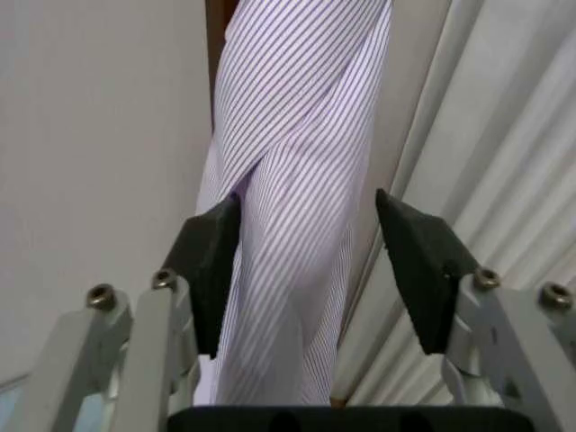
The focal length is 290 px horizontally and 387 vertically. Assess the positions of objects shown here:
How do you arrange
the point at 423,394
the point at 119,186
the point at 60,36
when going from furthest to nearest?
the point at 423,394 > the point at 119,186 > the point at 60,36

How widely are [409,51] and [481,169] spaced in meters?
0.18

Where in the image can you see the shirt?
[298, 180]

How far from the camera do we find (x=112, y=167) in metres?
0.34

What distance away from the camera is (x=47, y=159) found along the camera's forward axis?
0.30m

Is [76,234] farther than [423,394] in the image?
No

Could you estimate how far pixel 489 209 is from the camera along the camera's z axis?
41.3cm

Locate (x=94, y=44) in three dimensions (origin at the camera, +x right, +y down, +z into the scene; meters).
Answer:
(-0.181, -0.123, 0.273)

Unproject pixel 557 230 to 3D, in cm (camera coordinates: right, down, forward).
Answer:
(34.2, 1.2, 36.4)

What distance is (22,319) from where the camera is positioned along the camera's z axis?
391mm

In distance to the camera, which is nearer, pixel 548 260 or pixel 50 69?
pixel 50 69

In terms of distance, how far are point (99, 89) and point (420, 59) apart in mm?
468

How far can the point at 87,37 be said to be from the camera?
10.55 inches

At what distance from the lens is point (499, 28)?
0.38 metres

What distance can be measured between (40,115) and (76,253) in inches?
5.86

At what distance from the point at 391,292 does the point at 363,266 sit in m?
0.09

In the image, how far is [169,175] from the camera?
0.39m

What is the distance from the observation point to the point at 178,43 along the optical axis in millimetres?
309
